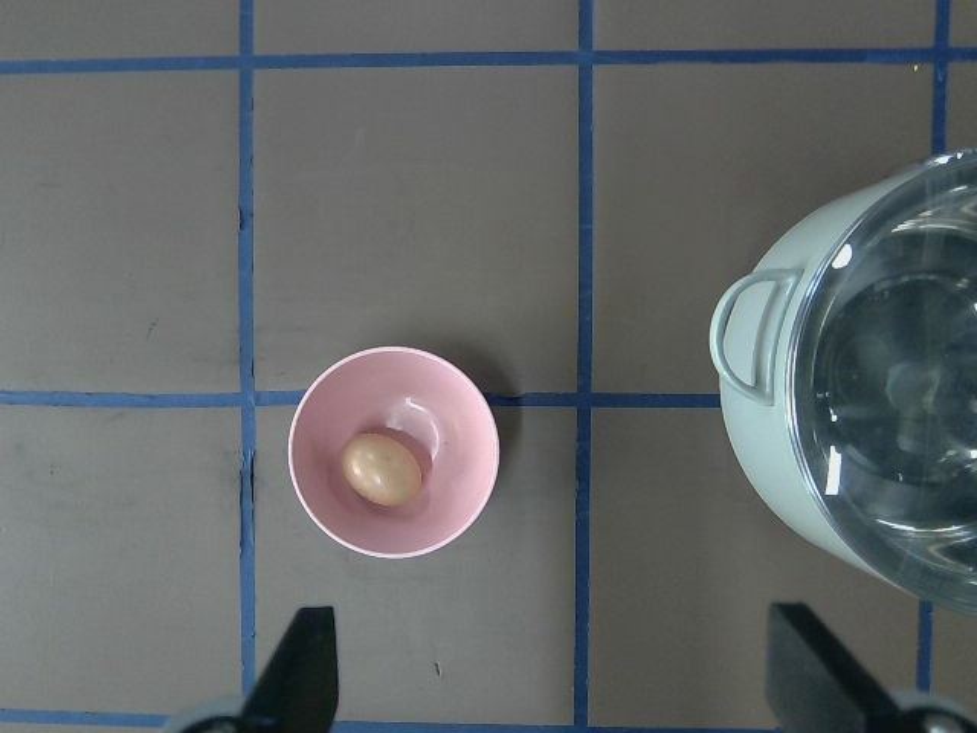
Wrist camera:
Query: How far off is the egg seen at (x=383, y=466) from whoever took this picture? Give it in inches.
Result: ~18.4 inches
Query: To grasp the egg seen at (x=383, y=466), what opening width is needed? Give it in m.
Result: ~0.058 meters
